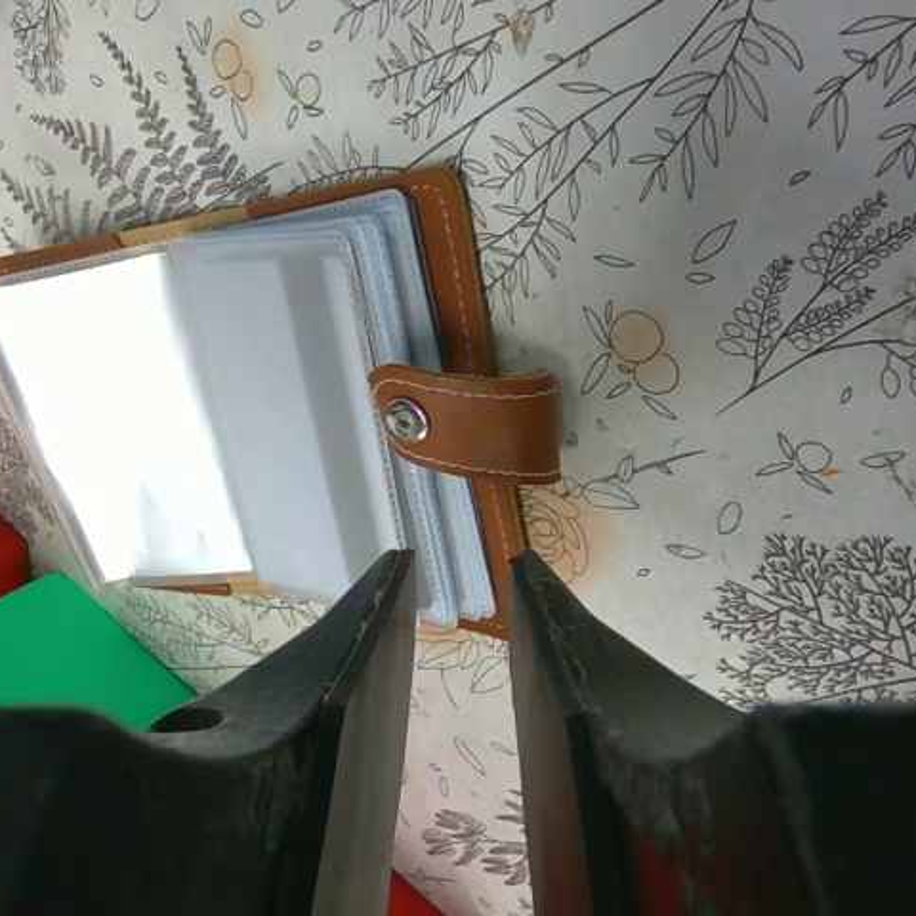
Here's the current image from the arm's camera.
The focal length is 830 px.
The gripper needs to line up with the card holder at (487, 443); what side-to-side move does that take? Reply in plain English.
It's 0.005 metres to the right.
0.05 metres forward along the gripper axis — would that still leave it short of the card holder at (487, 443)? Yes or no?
No.
